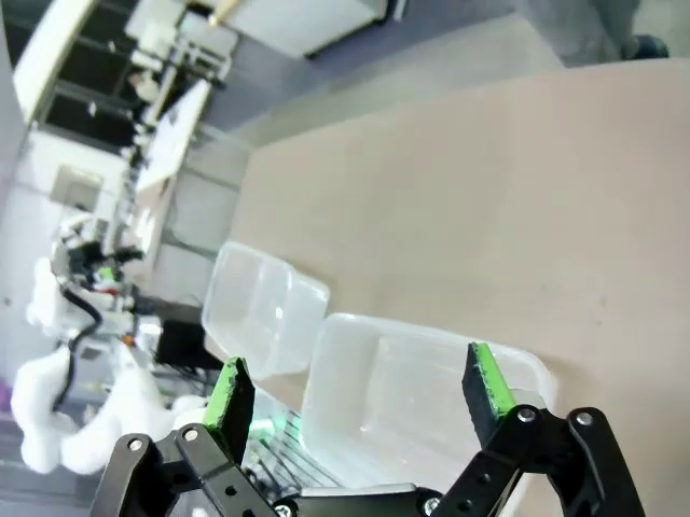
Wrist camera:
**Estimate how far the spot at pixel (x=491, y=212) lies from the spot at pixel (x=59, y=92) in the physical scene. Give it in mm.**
around 5534 mm

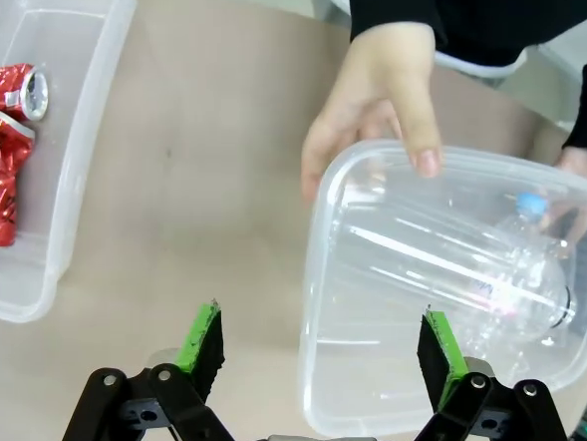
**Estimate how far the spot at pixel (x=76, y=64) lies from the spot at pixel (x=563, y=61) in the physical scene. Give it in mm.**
around 2180 mm

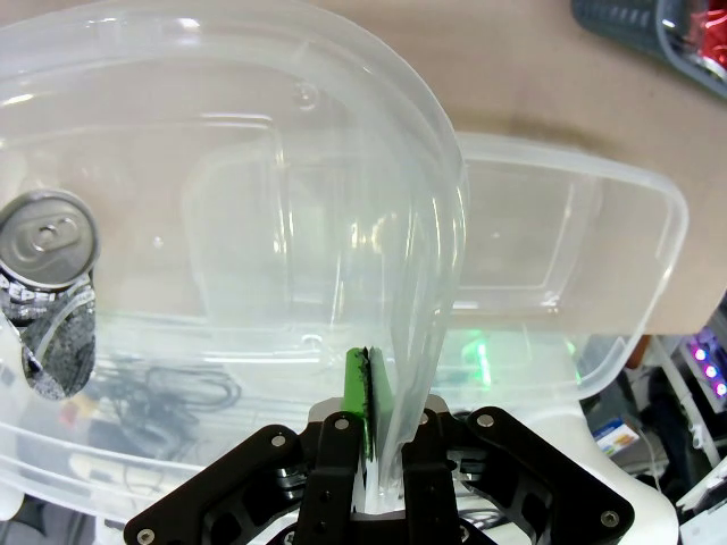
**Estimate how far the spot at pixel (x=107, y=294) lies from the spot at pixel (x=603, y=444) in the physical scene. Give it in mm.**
around 1645 mm

